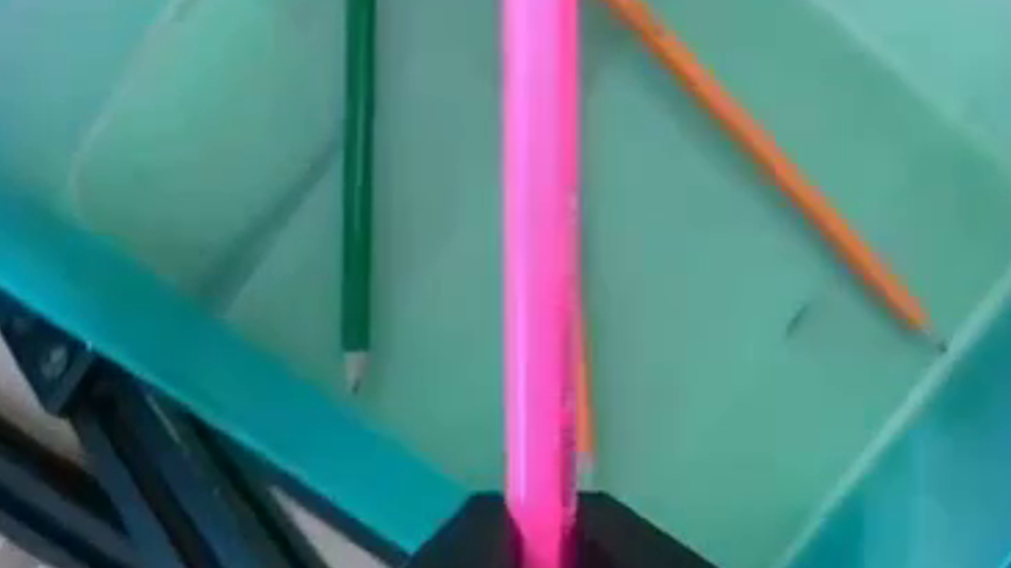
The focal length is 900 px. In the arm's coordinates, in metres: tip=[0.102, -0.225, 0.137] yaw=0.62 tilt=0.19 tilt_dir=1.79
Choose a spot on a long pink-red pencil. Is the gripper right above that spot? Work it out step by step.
Long pink-red pencil: pixel (549, 497)
Spot straight below the gripper: (469, 356)
Offset right in the picture ≈ -0.003 m
Offset up in the picture ≈ 0.010 m (measured parallel to the ground, though from here the point appears below the landing spot)
Picture right, in the arm's axes = (cos(yaw), sin(yaw)) = (cos(0.62), sin(0.62)) = (0.814, 0.581)
Picture up, in the arm's axes = (-sin(yaw), cos(yaw)) = (-0.581, 0.814)
Move = offset right · picture right + offset up · picture up = -0.003 · (0.814, 0.581) + 0.010 · (-0.581, 0.814) = (-0.008, 0.006) m
Goal = tip + move = (0.102, -0.225) + (-0.008, 0.006) = (0.094, -0.219) m
Length of the move = √((-0.008)² + 0.006²) = 0.010 m
Lined up (within 0.02 m)? 0.010 < 0.02, so yes
